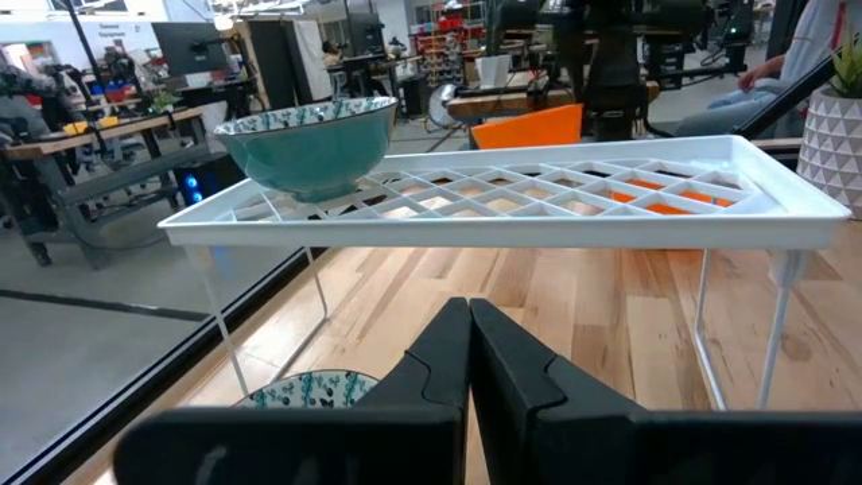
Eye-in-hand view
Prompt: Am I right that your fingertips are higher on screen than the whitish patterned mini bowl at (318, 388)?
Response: Yes.

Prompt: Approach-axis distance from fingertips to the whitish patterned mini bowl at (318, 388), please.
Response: 137mm more.

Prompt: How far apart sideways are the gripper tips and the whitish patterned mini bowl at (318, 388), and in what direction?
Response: Estimate: 86mm left.

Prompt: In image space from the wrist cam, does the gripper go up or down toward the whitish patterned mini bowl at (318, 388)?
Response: It's down.

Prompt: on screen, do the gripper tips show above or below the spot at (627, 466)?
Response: The gripper tips appear above the spot at (627, 466) in the photo.

